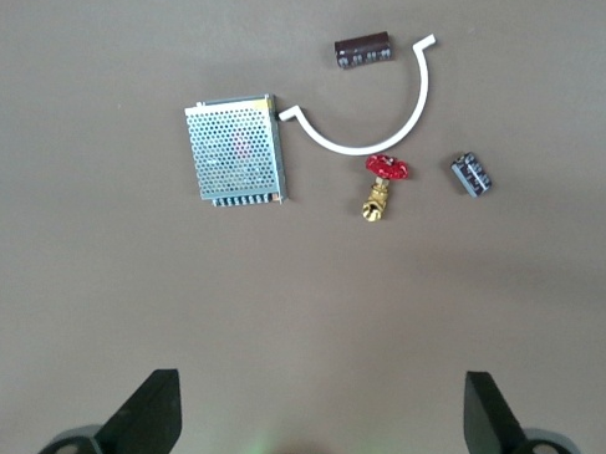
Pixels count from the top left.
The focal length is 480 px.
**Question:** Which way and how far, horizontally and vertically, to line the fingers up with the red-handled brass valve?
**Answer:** 52 millimeters to the right, 80 millimeters up

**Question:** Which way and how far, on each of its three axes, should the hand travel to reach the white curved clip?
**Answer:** 13 millimeters to the right, 102 millimeters up, 420 millimeters forward

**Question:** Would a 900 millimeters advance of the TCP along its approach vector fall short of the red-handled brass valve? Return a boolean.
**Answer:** False

